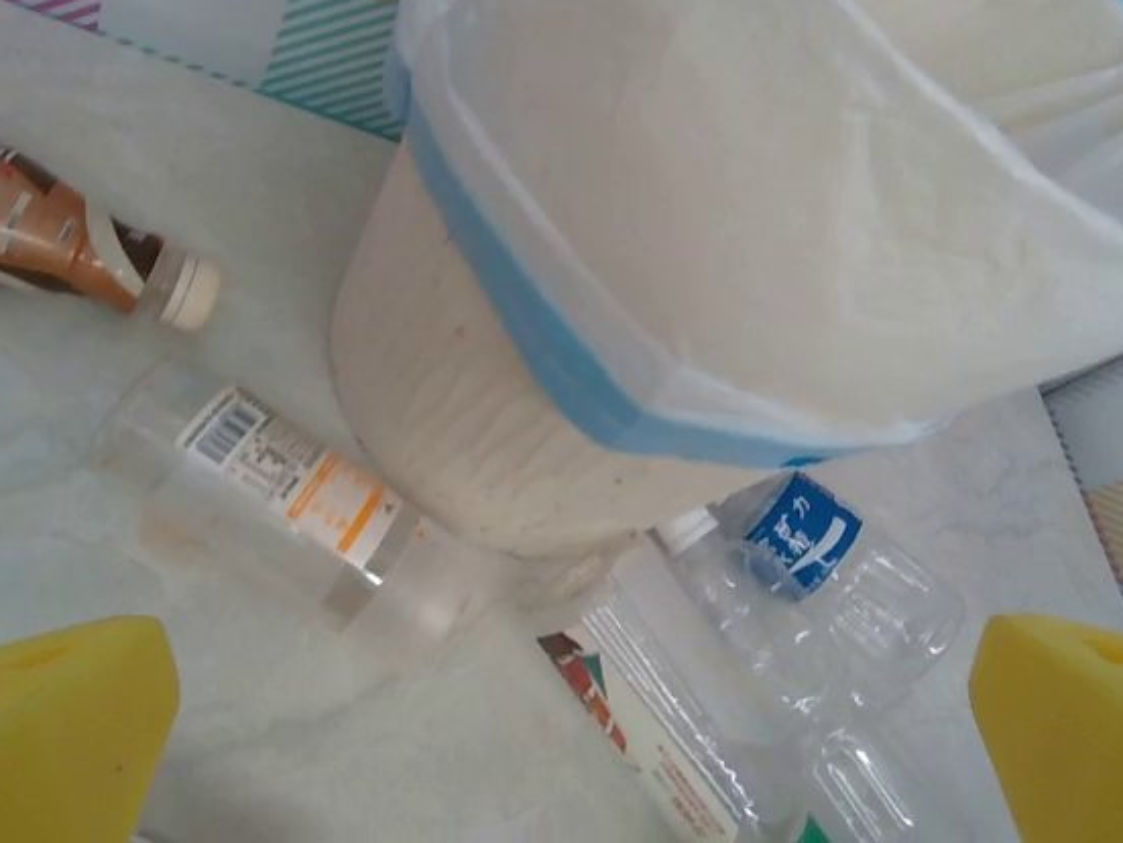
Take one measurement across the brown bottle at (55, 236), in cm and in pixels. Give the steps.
Real size ≈ 4.4 cm
Edge pixels: (27, 290), (79, 193)
Size in pixels = √((79 − 27)² + (290 − 193)²) = 110 px
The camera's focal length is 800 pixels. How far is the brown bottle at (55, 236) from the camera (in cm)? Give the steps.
Depth = focal length × real size / size in pixels = 800 × 4.4 / 110 = 32.0 cm
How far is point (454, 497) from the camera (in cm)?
36.0
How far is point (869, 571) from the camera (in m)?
0.51
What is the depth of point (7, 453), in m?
0.31
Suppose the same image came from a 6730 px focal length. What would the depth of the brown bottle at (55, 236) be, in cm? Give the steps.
Depth = focal length × real size / size in pixels = 6730 × 4.4 / 110 = 269.2 cm
